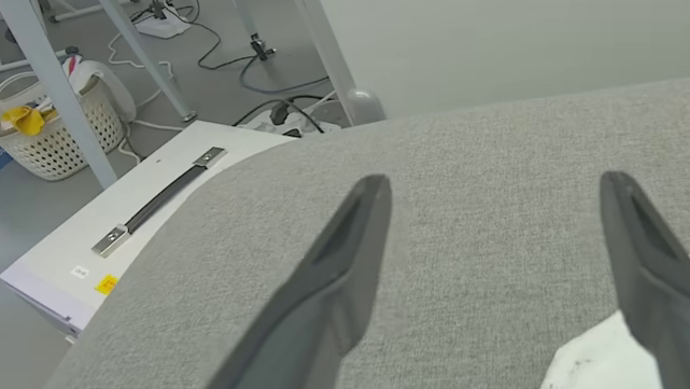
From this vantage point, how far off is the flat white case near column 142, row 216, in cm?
68.8 centimeters
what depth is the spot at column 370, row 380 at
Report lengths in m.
0.201 meters
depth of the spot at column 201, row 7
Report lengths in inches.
68.9 inches
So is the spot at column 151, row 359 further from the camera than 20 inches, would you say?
No
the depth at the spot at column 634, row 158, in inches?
9.1 inches
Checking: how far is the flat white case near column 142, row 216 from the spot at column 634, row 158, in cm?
58.7 centimeters
